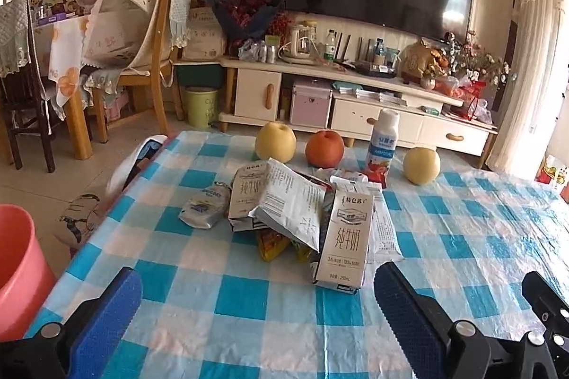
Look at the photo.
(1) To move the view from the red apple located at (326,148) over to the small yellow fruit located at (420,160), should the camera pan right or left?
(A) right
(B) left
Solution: A
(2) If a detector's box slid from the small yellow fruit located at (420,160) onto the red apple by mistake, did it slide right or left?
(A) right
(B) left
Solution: B
